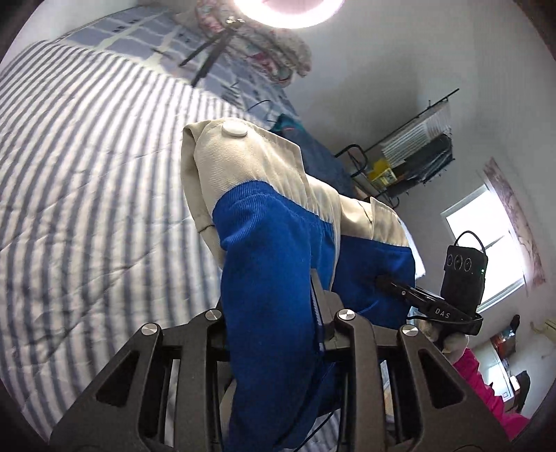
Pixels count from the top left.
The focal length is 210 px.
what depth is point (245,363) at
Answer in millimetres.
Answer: 65 mm
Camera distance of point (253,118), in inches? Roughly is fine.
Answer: 22 in
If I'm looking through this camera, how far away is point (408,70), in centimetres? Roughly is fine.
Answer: 141 cm
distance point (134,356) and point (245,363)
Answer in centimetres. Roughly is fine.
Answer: 4 cm
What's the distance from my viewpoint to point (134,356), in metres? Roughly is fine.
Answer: 0.05 m
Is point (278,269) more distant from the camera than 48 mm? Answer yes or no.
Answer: yes
